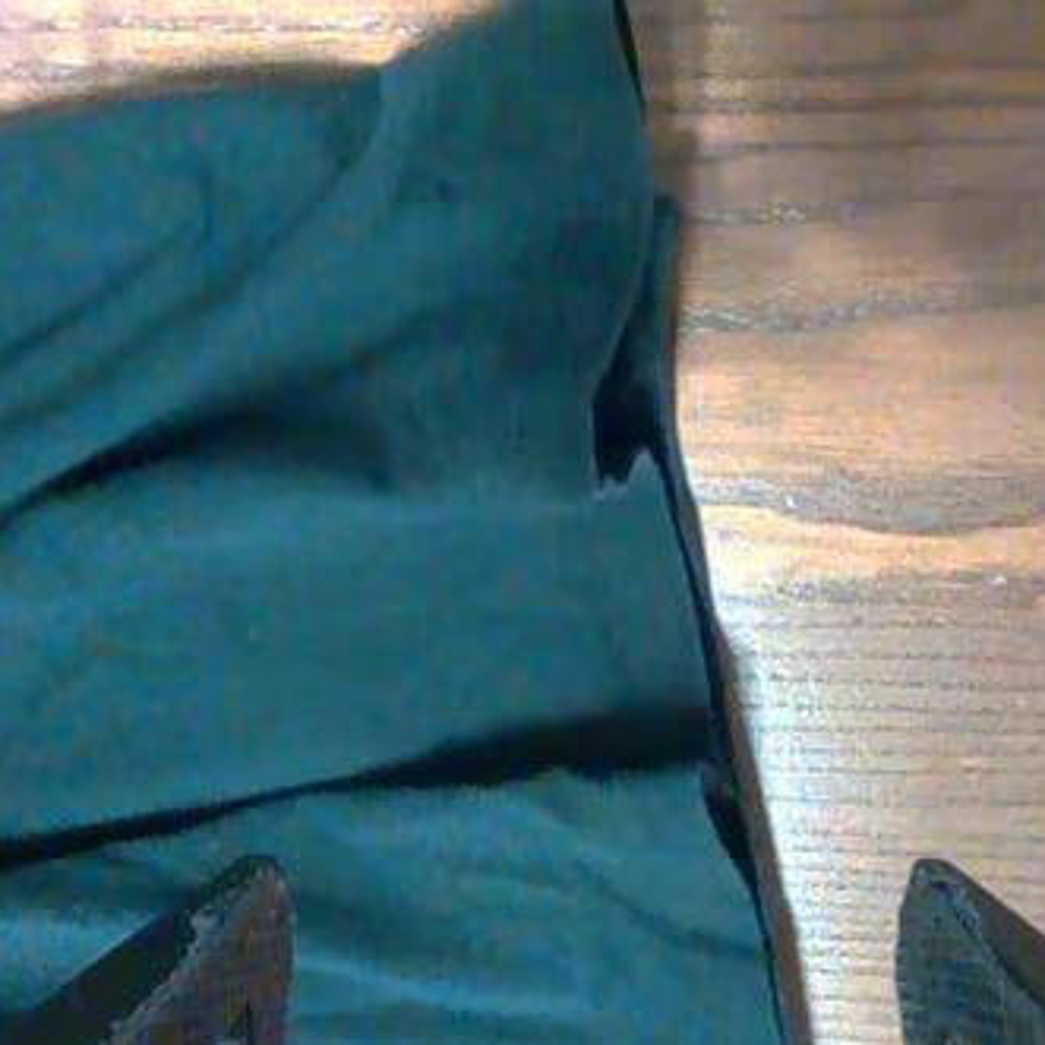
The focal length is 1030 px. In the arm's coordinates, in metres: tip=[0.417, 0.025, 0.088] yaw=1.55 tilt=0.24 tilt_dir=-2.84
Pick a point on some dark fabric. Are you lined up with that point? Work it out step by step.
Dark fabric: at (143, 547)
Spot straight below the gripper: (636, 645)
Offset right in the image ≈ -0.094 m
Offset up in the image ≈ 0.016 m
Image right, in the arm's axes = (cos(yaw), sin(yaw)) = (cos(1.55), sin(1.55)) = (0.021, 1.000)
Image up, in the arm's axes = (-sin(yaw), cos(yaw)) = (-1.000, 0.021)
Move = offset right · image right + offset up · image up = -0.094 · (0.021, 1.000) + 0.016 · (-1.000, 0.021) = (-0.018, -0.094) m
New position = tip + move = (0.417, 0.025) + (-0.018, -0.094) = (0.399, -0.069) m
Distance to move = √((-0.018)² + (-0.094)²) = 0.096 m
Lined up (within 0.02 m)? 0.096 ≥ 0.02, so no
